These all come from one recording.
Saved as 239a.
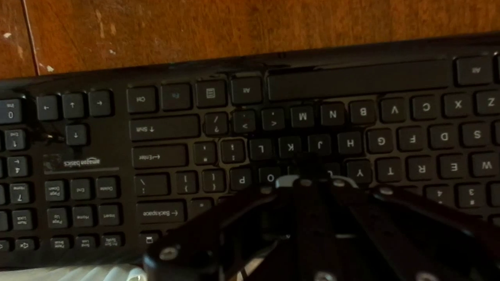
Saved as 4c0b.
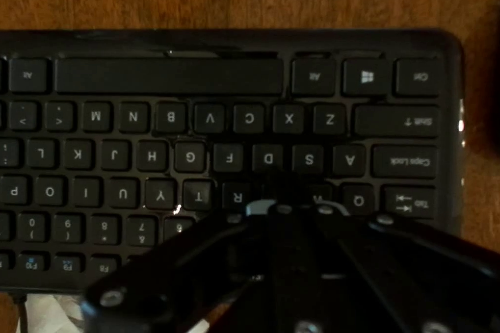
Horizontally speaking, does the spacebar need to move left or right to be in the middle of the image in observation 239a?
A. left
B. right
A
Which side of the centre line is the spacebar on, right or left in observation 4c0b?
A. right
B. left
B
